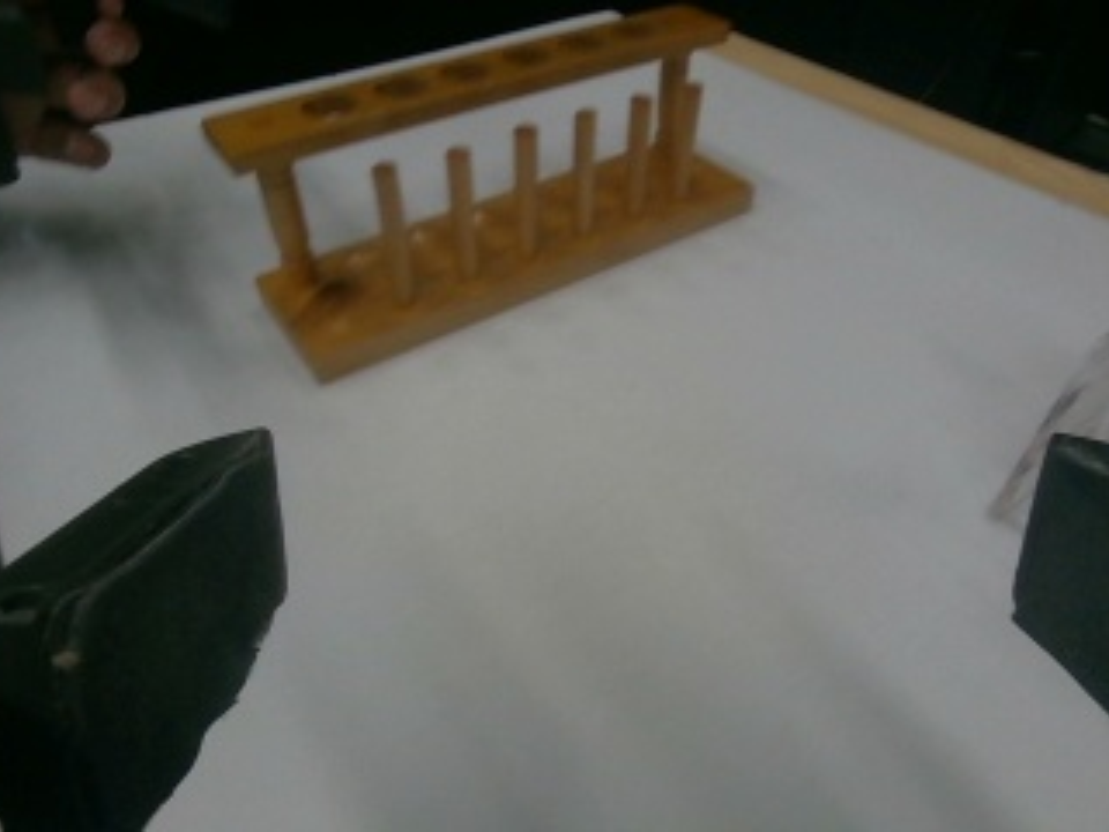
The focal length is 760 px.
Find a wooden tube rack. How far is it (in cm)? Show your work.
Pixel: (365, 299)
Endpoints: (277, 246), (694, 142)
Apparent size = sqrt((694 - 277)^2 + (246 - 142)^2) = 430 px
Real size: about 19.5 cm
Distance from the camera = focal length * real size / apparent size = 760 * 19.5 / 430 = 34.5 cm
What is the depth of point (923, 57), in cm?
142.7
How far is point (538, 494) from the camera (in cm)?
25.9
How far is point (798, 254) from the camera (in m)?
0.37
